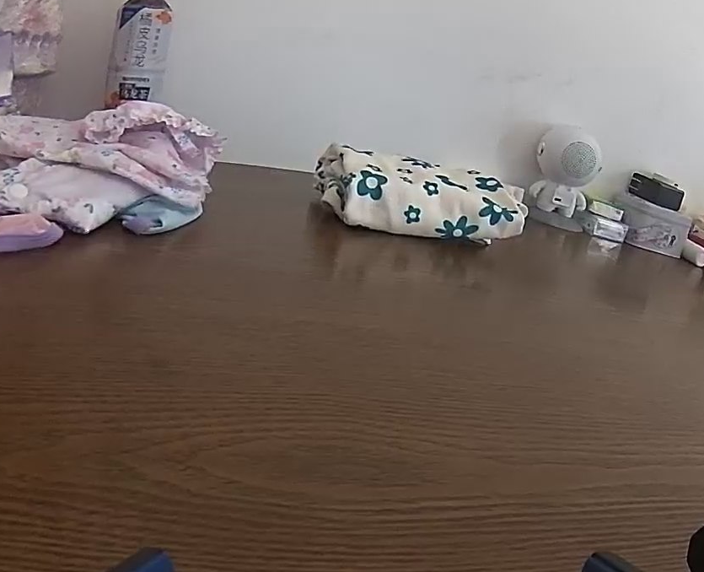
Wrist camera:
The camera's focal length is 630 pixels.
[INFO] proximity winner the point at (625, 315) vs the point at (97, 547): The point at (97, 547).
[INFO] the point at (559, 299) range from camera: 18.4 in.
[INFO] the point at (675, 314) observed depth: 20.3 in.
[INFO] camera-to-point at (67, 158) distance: 17.2 in.
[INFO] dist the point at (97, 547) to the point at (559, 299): 15.5 in.
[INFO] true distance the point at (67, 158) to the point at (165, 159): 3.0 in.
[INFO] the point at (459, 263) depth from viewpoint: 19.5 in.
